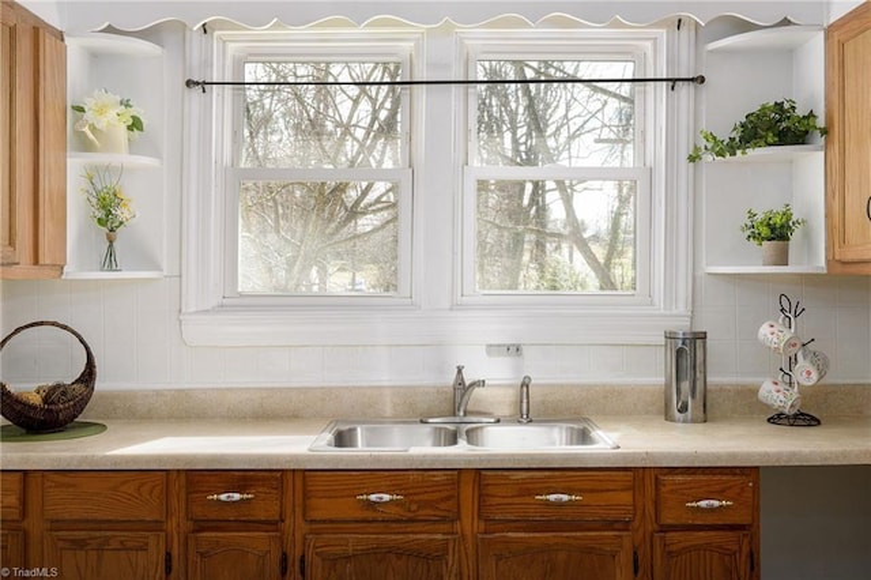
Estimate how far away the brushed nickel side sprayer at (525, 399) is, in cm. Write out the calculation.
Edge pixels: (525, 375), (525, 423)
Physical size ≈ 16.4 cm
Size in pixels = 423 - 375 = 48 px
Focal length ≈ 790 px
Depth = focal length * physical size / size in pixels = 790 * 16.4 / 48 = 269.9 cm
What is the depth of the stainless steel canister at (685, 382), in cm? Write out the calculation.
Edge pixels: (685, 330), (685, 423)
Physical size ≈ 31.1 cm
Size in pixels = 423 - 330 = 93 px
Depth = focal length * physical size / size in pixels = 790 * 31.1 / 93 = 264.2 cm
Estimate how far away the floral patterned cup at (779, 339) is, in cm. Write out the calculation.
Edge pixels: (759, 327), (798, 350)
Physical size ≈ 14.9 cm
Size in pixels = sqrt((798 - 759)^2 + (350 - 327)^2) = 45 px
Depth = focal length * physical size / size in pixels = 790 * 14.9 / 45 = 261.6 cm
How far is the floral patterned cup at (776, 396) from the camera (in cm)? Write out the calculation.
Edge pixels: (760, 386), (800, 407)
Physical size ≈ 14.9 cm
Size in pixels = sqrt((800 - 760)^2 + (407 - 386)^2) = 45 px
Depth = focal length * physical size / size in pixels = 790 * 14.9 / 45 = 261.6 cm
